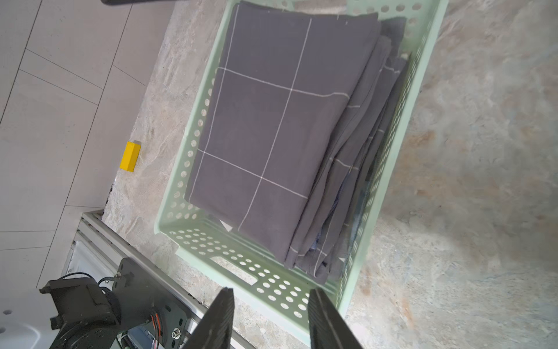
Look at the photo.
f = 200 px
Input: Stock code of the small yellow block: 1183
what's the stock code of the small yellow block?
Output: The small yellow block's stock code is 1183.
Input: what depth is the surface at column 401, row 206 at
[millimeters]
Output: Roughly 230 mm from the viewpoint.
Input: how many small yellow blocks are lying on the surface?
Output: one
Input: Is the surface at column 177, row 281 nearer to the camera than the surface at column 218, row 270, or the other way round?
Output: It looks like the surface at column 218, row 270 is nearer.
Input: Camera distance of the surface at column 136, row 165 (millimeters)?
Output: It's roughly 459 mm from the lens.
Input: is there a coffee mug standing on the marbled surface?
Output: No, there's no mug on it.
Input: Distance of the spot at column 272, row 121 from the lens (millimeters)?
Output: It's roughly 218 mm from the lens.
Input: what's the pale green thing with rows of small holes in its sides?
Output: a plastic basket
